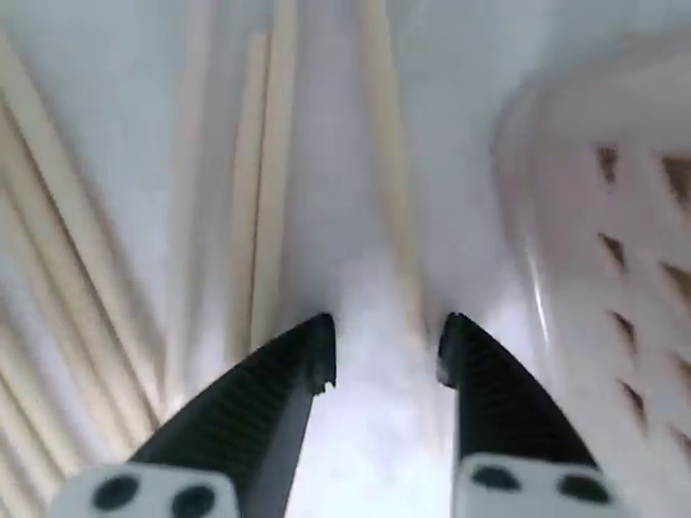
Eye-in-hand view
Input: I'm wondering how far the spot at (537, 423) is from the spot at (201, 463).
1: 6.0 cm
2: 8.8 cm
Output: 1
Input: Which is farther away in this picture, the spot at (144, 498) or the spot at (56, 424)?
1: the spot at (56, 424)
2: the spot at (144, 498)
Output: 1
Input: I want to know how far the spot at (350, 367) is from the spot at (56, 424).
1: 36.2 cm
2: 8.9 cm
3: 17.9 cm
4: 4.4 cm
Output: 2
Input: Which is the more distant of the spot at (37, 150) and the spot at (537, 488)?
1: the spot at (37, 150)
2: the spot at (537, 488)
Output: 1
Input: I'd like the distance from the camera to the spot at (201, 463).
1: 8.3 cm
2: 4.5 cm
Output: 1
